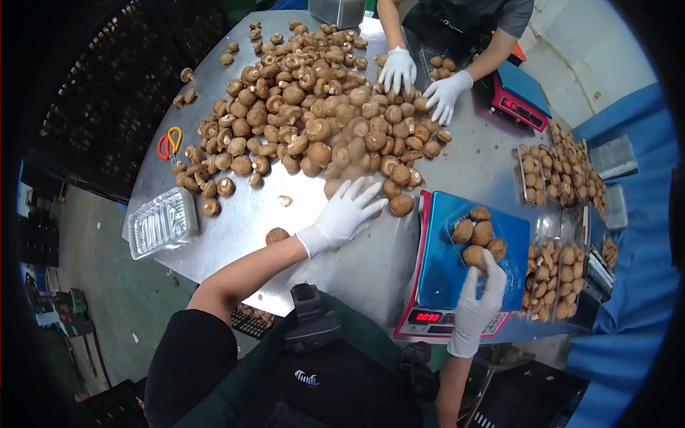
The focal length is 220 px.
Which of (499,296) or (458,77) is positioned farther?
(458,77)

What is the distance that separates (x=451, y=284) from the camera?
1.214 ft

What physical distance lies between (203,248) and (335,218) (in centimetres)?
33.7

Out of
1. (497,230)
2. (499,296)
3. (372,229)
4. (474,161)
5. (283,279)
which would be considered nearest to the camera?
(499,296)

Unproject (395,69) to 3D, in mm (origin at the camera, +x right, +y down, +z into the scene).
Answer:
(115, -390, 482)

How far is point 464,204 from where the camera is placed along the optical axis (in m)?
0.395

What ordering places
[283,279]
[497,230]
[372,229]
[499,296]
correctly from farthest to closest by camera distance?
[372,229] > [283,279] > [497,230] > [499,296]

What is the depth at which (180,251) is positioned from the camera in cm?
42.1

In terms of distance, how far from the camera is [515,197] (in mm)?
550

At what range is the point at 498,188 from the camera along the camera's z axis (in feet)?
1.774

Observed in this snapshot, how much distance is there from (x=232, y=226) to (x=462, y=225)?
1.580ft

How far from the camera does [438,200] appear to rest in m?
0.398

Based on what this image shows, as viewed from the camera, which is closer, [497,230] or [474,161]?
[497,230]

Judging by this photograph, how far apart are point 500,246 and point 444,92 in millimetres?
426

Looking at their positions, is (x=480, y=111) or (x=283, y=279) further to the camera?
(x=480, y=111)

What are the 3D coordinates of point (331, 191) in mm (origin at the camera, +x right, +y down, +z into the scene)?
(-48, -53, 475)

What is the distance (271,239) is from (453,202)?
37.0cm

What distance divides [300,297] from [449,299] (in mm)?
279

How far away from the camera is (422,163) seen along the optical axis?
0.532 metres

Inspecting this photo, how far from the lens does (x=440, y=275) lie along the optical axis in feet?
1.229

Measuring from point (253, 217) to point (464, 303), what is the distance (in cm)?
45.1

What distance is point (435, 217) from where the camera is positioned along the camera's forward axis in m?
0.393

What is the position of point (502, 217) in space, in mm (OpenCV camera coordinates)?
(308, 5, 376)
